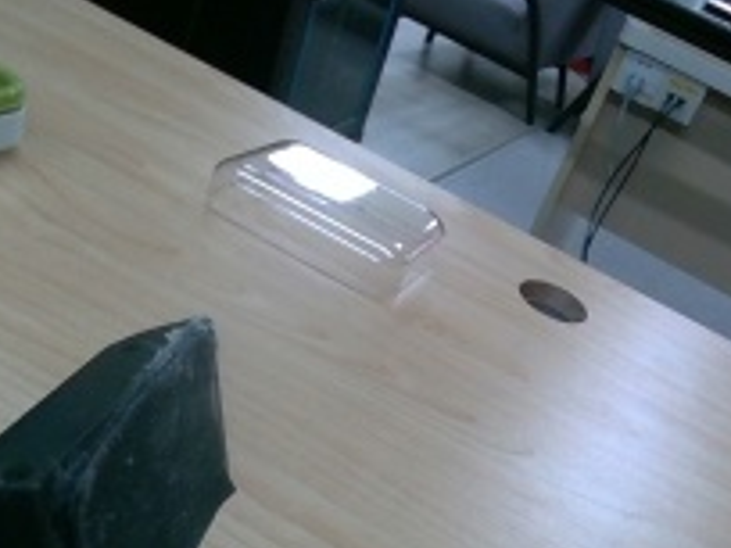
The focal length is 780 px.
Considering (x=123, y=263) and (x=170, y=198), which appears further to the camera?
(x=170, y=198)

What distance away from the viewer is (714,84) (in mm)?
1401

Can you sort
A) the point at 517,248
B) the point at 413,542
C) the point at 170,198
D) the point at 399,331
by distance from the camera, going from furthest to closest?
the point at 517,248 > the point at 170,198 > the point at 399,331 > the point at 413,542

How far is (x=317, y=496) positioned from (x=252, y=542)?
0.034 meters

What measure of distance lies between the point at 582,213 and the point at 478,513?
1.403 metres

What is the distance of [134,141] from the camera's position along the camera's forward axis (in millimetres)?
524

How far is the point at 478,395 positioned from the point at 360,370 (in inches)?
2.35

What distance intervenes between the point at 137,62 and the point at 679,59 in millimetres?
1111

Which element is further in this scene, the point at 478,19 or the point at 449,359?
the point at 478,19

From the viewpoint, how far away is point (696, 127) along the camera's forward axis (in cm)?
144.9

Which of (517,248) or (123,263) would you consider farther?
(517,248)

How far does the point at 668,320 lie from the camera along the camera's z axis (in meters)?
0.513

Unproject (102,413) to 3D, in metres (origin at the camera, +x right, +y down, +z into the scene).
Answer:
(-0.023, 0.013, 0.073)

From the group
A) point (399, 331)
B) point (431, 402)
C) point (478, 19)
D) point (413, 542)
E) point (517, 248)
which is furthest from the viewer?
point (478, 19)

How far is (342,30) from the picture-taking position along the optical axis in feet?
4.675

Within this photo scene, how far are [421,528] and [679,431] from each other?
18.0cm

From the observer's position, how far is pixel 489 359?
410 mm

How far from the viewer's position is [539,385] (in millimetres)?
400

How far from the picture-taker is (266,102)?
2.153ft

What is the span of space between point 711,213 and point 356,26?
2.518 ft

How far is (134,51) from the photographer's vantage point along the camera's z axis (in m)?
0.675

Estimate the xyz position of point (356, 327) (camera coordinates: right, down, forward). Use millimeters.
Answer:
(-3, 28, 403)

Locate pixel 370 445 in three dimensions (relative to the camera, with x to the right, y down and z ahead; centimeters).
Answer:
(0.3, 7.2, 32.7)
